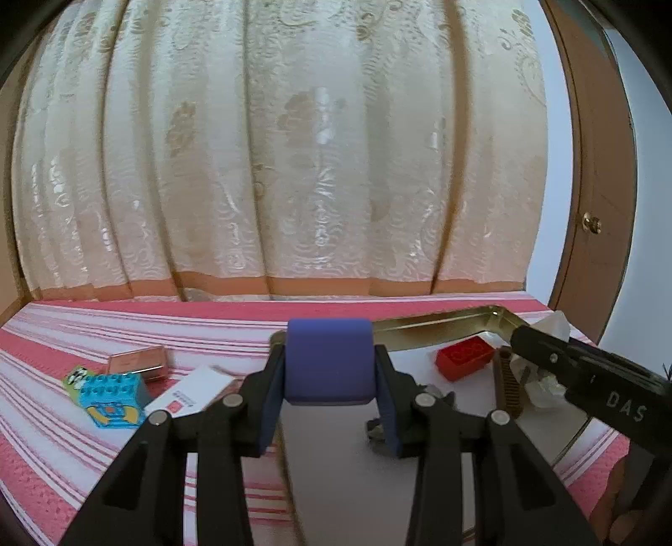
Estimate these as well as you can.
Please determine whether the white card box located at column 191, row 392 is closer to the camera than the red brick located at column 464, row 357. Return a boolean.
True
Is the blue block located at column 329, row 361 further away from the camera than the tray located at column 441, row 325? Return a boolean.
False
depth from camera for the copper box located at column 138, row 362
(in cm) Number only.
20.4
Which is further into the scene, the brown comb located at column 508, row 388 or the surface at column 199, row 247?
surface at column 199, row 247
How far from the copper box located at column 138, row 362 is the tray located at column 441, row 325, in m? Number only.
0.336
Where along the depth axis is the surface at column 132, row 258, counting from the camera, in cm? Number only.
31.2
